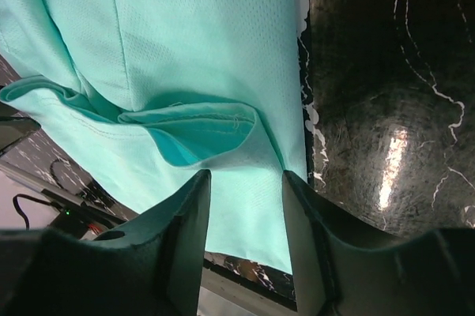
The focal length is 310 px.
Query: Tell me how much farther the gripper must advance to line up with the cloth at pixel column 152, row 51.
Result: 0.045 metres
Query: How far do I shift left or right to line up with the cloth?
Result: 0.044 metres to the left
